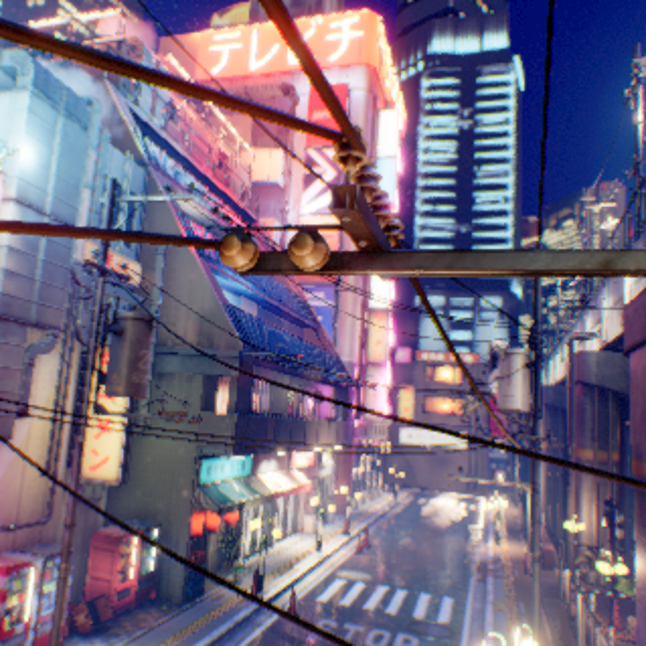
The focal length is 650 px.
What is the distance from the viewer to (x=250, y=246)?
2.45 m

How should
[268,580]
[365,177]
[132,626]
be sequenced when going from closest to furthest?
[365,177], [132,626], [268,580]

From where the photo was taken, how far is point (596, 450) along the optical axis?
28.9 meters

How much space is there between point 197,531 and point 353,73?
33656 mm

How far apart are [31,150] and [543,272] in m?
13.6

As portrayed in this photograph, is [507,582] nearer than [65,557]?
No

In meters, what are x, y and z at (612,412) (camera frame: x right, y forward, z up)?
(12.05, 28.97, -3.69)

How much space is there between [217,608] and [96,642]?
4215 millimetres

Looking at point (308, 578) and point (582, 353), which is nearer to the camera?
point (308, 578)

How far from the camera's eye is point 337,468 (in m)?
39.6

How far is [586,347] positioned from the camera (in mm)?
32169

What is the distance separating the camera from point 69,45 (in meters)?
1.43

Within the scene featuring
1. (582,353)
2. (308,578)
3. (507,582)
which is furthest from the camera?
(582,353)

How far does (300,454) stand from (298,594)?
8671 millimetres

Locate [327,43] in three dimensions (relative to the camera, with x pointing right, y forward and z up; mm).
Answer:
(52, 43956, 19234)

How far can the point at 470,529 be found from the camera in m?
39.2

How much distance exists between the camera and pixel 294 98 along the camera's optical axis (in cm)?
4176

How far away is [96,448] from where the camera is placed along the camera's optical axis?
15.6 m

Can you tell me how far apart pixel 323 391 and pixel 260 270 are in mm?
32187

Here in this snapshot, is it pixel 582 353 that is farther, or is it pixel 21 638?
pixel 582 353

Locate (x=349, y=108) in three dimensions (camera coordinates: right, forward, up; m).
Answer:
(1.51, 42.92, 14.35)

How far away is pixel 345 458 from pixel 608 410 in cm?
1597

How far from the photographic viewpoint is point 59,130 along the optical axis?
567 inches
